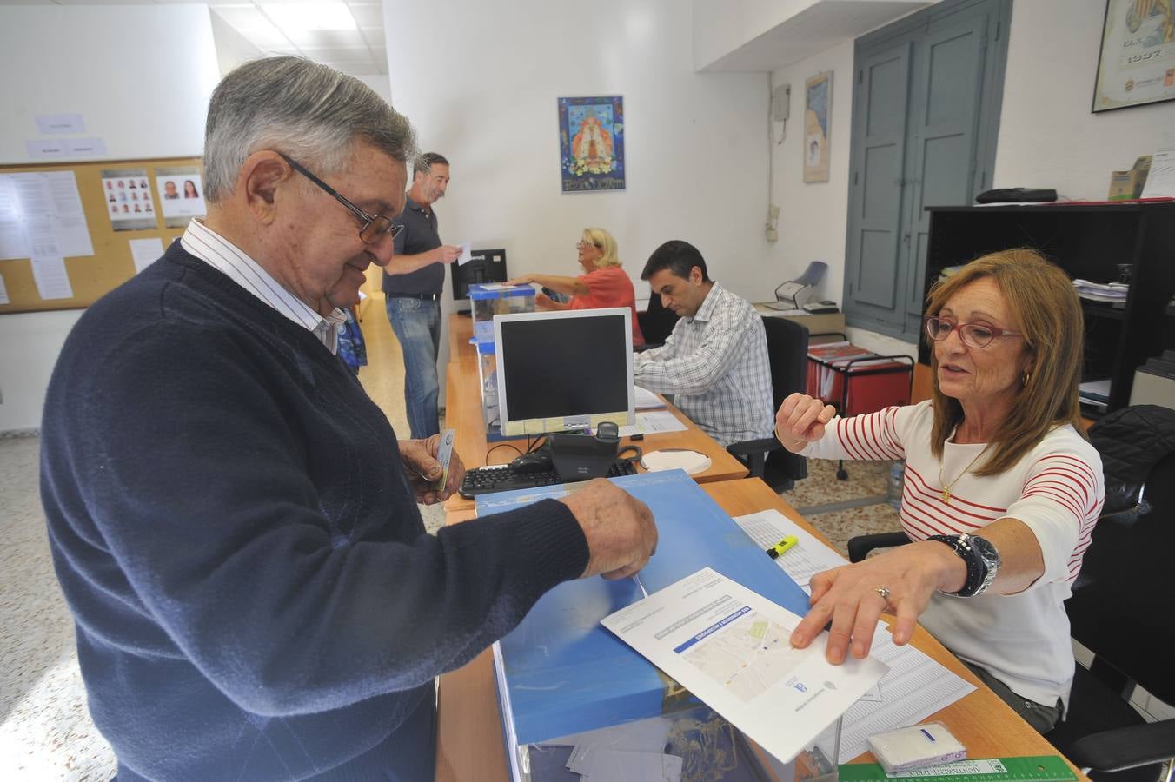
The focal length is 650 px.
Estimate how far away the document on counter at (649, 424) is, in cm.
221.3
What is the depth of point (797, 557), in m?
1.353
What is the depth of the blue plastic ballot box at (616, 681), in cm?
65.8
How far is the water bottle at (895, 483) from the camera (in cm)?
317.0
